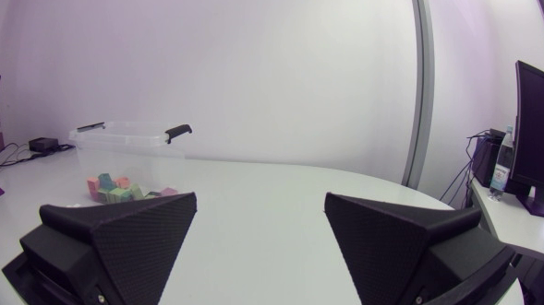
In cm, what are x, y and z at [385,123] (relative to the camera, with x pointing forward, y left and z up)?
(81.5, -49.6, 12.4)

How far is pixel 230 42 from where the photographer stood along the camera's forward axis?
0.696 meters

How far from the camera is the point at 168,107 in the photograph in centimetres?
74.5

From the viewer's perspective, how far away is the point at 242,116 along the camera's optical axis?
775mm

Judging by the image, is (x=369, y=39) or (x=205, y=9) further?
(x=369, y=39)

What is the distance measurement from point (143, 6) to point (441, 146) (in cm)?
157.0

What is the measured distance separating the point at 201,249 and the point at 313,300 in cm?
20.0

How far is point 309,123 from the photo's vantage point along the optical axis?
0.798 meters

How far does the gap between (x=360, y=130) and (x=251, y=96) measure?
464 millimetres

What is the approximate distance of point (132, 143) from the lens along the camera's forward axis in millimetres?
311

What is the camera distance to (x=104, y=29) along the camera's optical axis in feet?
2.006

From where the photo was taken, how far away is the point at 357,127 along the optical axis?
814 mm

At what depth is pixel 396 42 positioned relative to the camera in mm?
720

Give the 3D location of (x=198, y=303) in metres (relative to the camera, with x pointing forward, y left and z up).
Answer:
(0.208, 0.092, -0.198)

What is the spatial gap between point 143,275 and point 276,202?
0.464 m

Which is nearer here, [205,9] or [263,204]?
[263,204]
